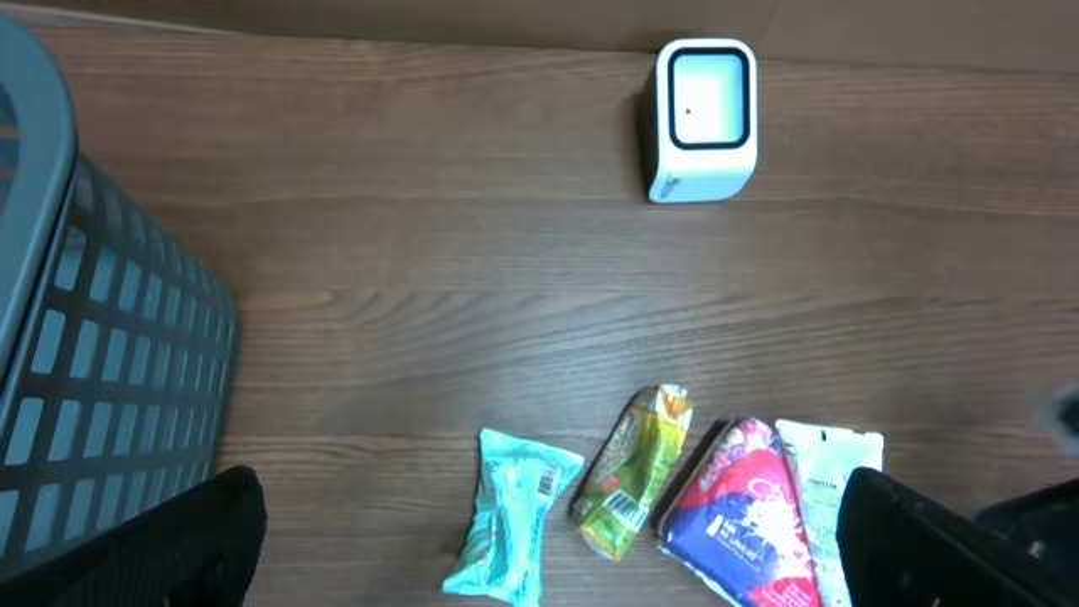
distance from the white sachet at <823, 504> to the green packet at <633, 494> is roughly 6.6 inches
distance from the white scanner at <705, 123> to the purple-red pouch at <732, 538> is roughly 13.2 inches
For the green packet at <633, 494>, the width is 2.4 inches.
The camera sees the white scanner at <705, 123> at a depth of 18.4 inches.
